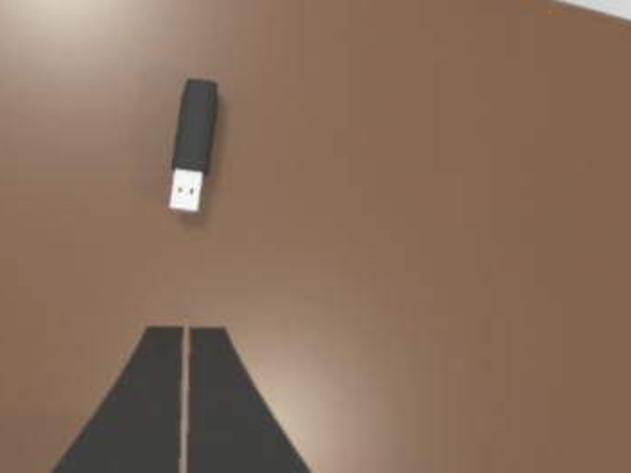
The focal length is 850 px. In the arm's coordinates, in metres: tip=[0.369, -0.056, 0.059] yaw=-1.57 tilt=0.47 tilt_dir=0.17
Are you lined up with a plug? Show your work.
Plug: pixel (194, 142)
Where the gripper would land: (226, 353)
Error right in the image ≈ -0.010 m
Error up in the image ≈ 0.062 m
Image right, in the arm's axes = (cos(yaw), sin(yaw)) = (cos(-1.57), sin(-1.57)) = (0.001, -1.000)
Image up, in the arm's axes = (-sin(yaw), cos(yaw)) = (1.000, 0.001)
Move = error right × image right + error up × image up = -0.010 × (0.001, -1.000) + 0.062 × (1.000, 0.001) = (0.062, 0.010) m
Goal = tip + move = (0.369, -0.056) + (0.062, 0.010) = (0.431, -0.046) m
Length of the move = √(0.062² + 0.010²) = 0.063 m
Lined up (within 0.02 m)? 0.063 ≥ 0.02, so no
